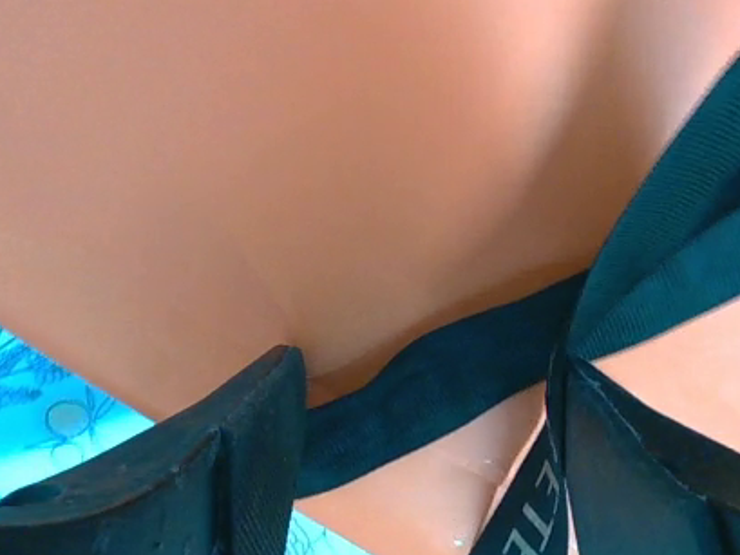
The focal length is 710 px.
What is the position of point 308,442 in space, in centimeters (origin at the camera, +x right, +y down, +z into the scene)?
(-1.3, 3.5, 15.4)

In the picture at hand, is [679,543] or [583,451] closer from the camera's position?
[679,543]

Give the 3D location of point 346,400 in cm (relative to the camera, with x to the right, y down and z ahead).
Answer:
(-0.5, 2.6, 15.3)

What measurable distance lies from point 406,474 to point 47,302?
82mm

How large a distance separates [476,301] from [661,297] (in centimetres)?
3.7

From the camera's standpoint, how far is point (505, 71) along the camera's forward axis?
0.439 ft

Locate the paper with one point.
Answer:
(303, 112)

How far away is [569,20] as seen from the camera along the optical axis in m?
0.13

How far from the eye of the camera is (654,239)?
0.13 m

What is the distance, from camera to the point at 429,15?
130 mm

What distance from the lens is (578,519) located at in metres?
0.12

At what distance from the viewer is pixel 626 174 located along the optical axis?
0.14 m

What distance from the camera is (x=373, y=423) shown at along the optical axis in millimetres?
153

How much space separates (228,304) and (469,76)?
65 millimetres

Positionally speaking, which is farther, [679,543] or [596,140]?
[596,140]

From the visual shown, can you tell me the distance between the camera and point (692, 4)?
0.436ft

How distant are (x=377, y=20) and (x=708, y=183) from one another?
6.6 centimetres

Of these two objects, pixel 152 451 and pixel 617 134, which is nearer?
pixel 152 451
